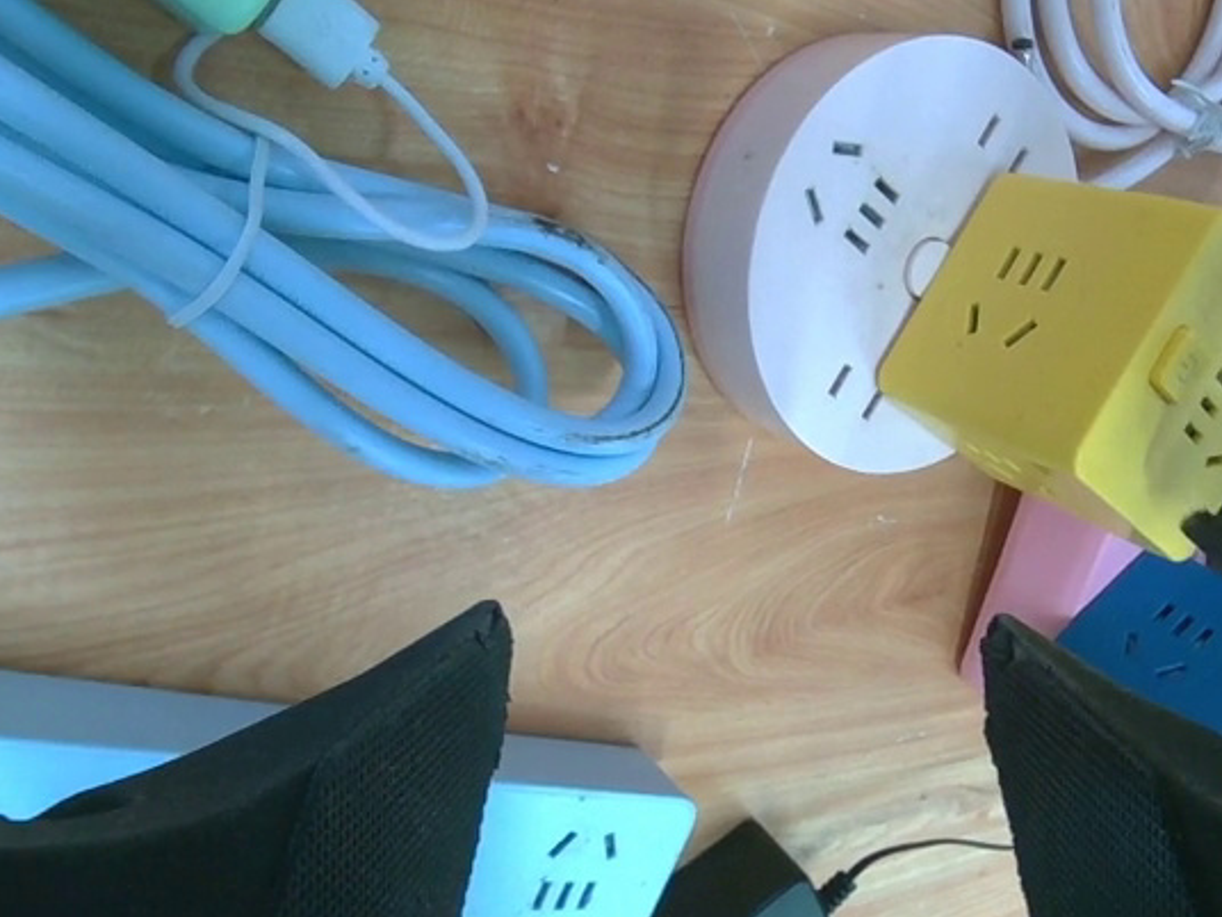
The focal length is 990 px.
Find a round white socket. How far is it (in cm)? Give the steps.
Pixel: (874, 131)
Opposite edges: (772, 427), (949, 37)
Size in the image = √((949 - 772)² + (427 - 37)²) = 428 px
True size ≈ 9.1 cm
Depth = focal length · true size / size in the image = 990 · 9.1 / 428 = 21.0 cm
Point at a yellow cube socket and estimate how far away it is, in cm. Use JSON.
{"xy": [1102, 347], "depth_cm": 18.9}
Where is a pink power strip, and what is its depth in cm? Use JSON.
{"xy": [1061, 557], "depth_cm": 29.0}
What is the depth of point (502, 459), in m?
0.181
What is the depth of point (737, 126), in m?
0.210
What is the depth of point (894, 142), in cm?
21.0
